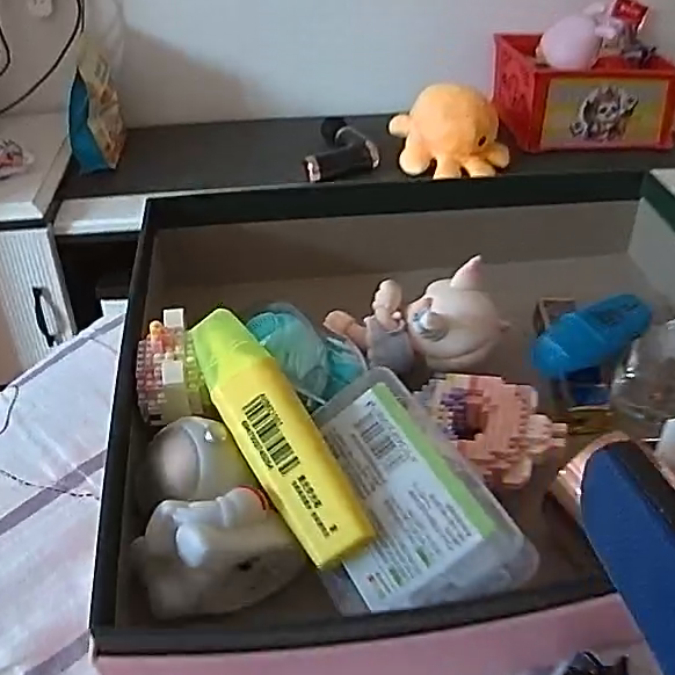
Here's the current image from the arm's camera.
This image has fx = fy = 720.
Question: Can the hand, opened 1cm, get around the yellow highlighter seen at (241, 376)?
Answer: no

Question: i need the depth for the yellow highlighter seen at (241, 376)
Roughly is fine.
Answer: 24cm

